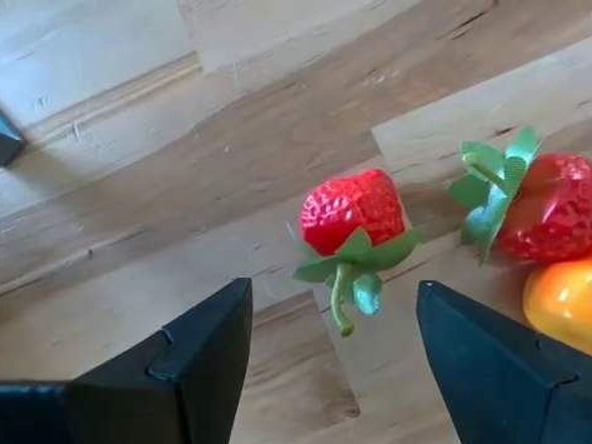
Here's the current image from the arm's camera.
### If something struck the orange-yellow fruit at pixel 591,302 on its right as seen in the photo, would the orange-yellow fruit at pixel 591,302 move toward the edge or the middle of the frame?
The middle.

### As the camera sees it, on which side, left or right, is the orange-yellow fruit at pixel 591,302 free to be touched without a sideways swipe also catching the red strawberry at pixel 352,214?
Right.

